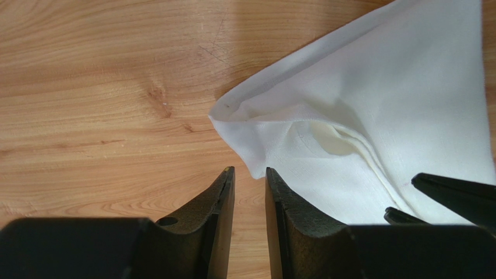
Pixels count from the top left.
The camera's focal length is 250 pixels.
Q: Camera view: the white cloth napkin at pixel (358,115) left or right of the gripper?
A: Right, no doubt.
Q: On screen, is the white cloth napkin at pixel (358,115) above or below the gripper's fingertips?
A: In the shot, the white cloth napkin at pixel (358,115) is above the gripper's fingertips.
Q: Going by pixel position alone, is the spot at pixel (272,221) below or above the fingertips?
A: In the camera image, the spot at pixel (272,221) is below the fingertips.
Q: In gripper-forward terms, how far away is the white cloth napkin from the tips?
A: Approximately 0.054 m.
